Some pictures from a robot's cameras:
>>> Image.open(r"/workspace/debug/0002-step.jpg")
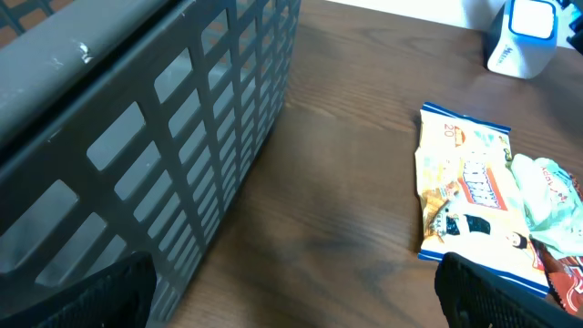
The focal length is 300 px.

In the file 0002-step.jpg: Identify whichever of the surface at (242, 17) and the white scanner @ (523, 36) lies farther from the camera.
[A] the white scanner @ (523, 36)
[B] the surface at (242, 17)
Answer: [A] the white scanner @ (523, 36)
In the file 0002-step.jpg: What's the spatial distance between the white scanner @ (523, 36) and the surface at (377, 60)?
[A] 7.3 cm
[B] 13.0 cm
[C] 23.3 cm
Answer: [C] 23.3 cm
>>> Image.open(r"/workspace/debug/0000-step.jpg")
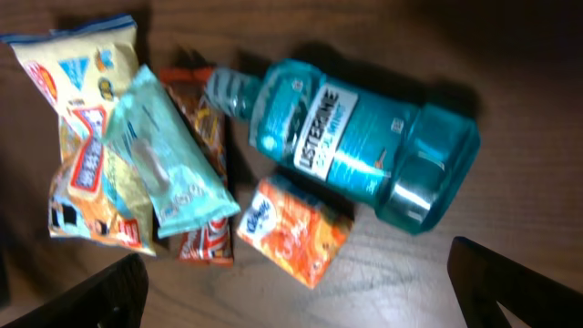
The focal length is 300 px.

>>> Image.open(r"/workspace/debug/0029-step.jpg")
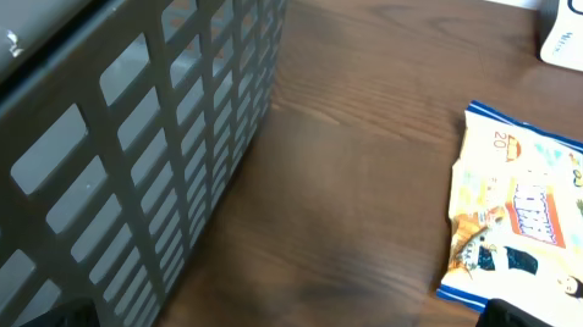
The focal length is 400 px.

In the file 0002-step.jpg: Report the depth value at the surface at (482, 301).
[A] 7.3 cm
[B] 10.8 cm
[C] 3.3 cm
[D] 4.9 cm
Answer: [A] 7.3 cm
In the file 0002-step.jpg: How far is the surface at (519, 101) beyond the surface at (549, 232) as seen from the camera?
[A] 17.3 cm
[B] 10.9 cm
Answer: [A] 17.3 cm
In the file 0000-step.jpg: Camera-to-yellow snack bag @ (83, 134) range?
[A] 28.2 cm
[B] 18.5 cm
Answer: [A] 28.2 cm
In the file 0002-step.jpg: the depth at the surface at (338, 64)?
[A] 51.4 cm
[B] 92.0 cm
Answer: [A] 51.4 cm
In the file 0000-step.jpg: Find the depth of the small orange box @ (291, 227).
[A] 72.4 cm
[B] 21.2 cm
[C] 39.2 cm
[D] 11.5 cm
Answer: [B] 21.2 cm
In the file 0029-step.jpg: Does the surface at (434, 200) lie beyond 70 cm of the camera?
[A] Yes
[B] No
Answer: [B] No
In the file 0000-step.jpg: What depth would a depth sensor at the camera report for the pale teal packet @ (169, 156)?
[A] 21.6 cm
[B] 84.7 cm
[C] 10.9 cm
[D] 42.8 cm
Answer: [A] 21.6 cm
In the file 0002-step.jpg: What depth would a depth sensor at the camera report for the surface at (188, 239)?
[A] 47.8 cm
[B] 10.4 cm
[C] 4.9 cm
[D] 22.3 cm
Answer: [D] 22.3 cm
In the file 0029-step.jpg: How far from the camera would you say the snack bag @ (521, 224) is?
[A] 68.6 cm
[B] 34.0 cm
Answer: [B] 34.0 cm
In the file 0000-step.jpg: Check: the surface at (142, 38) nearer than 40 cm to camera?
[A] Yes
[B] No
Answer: [A] Yes
